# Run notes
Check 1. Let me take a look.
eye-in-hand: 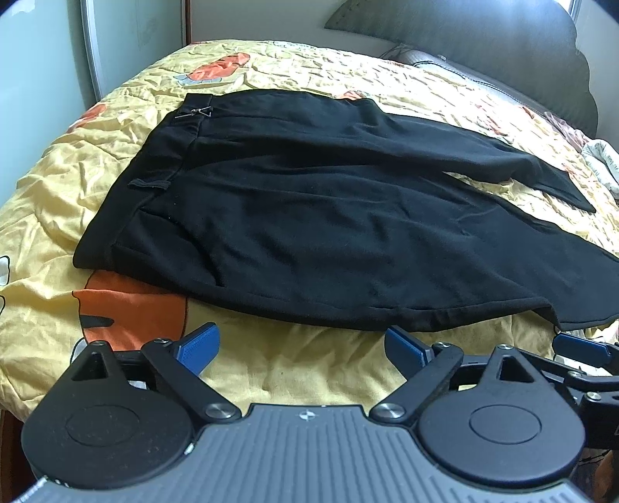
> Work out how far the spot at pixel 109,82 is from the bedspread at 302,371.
Roughly 110.4 cm
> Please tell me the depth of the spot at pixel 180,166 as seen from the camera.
Roughly 26.8 cm
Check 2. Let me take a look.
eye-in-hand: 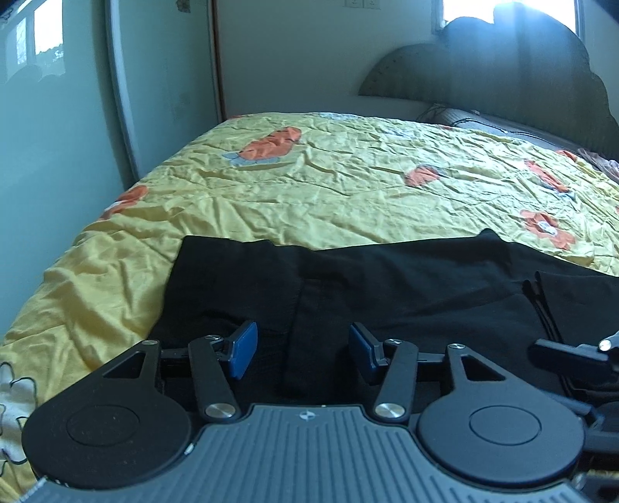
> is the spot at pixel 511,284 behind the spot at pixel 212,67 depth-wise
No
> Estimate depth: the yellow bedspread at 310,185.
Roughly 35.6 cm
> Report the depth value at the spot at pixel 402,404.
Roughly 6.2 cm
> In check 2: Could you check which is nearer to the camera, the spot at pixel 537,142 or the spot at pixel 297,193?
The spot at pixel 297,193
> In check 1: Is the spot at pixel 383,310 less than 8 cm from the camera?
No
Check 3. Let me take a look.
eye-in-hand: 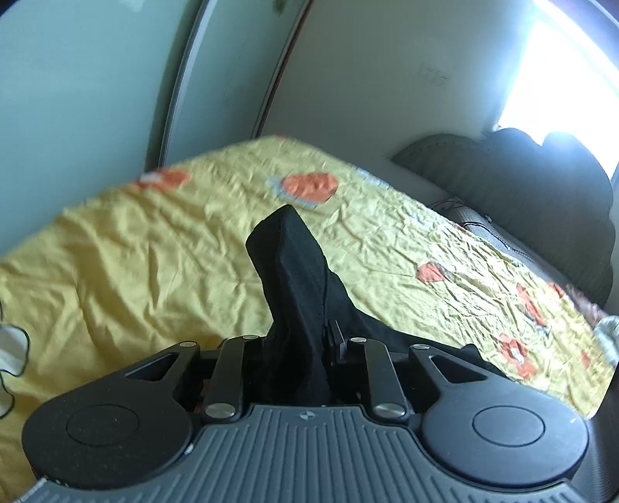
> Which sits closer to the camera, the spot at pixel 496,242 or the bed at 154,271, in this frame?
The bed at 154,271
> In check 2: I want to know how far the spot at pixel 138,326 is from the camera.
Roughly 18.1 cm
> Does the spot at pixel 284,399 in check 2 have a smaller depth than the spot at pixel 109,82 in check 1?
Yes
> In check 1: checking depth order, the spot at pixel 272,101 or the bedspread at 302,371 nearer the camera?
The bedspread at 302,371
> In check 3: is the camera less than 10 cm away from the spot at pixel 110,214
No
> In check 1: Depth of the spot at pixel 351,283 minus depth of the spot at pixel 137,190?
Roughly -3.2 cm
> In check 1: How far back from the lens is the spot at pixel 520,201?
Roughly 32.3 cm
